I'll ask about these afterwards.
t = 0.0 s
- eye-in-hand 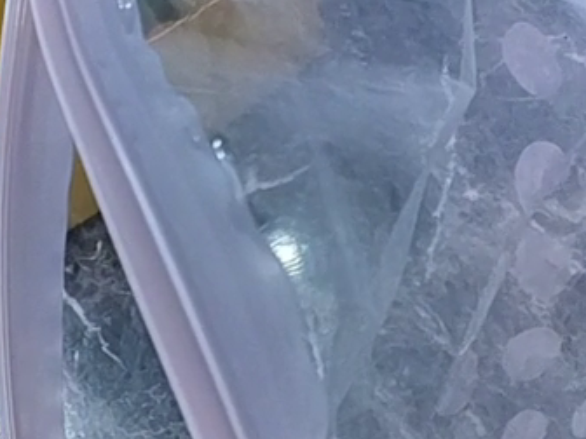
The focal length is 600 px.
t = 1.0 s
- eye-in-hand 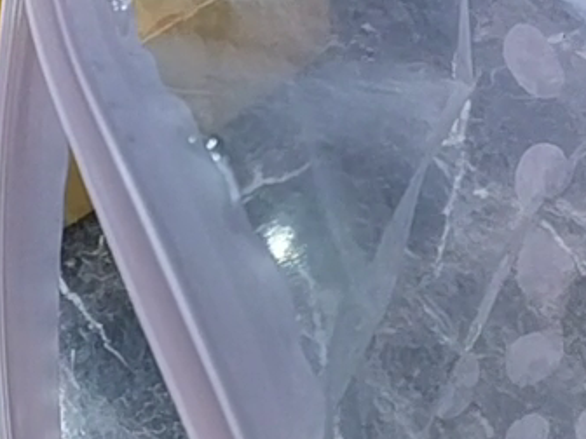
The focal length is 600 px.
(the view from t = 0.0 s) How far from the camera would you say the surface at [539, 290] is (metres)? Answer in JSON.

{"estimate_m": 0.311}

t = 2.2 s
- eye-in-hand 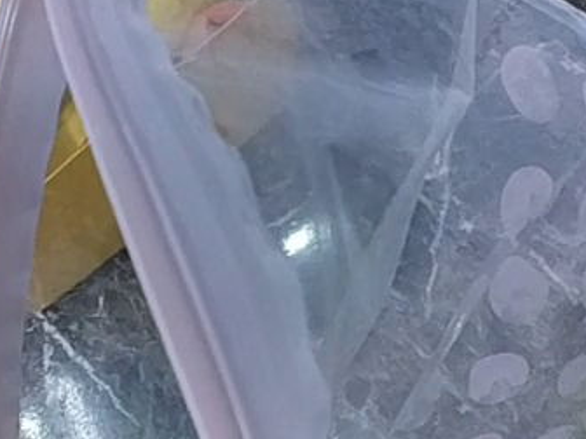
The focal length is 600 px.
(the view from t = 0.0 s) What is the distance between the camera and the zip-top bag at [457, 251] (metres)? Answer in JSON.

{"estimate_m": 0.319}

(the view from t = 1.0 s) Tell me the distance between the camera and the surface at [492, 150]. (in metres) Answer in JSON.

{"estimate_m": 0.339}

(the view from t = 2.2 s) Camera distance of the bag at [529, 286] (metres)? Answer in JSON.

{"estimate_m": 0.313}

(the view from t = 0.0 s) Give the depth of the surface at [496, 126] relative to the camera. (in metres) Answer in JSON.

{"estimate_m": 0.343}

